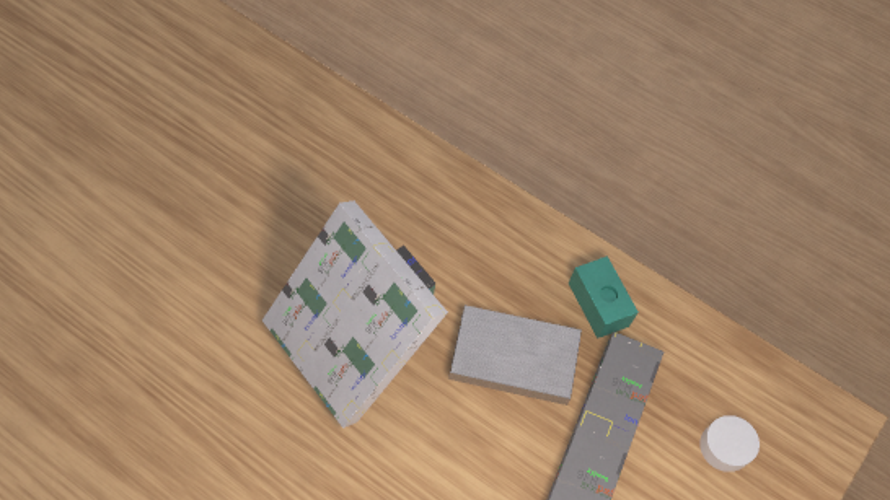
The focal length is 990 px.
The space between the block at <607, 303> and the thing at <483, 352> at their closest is 0.02 m.
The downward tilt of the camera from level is 62°.
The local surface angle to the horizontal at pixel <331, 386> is 53°.
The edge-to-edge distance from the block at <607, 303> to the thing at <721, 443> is 0.14 m.
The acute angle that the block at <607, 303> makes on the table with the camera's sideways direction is 67°.
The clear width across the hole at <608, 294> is 0.02 m.
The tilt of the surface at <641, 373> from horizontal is 0°.
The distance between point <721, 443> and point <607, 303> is 0.19 m.
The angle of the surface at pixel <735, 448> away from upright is 90°.
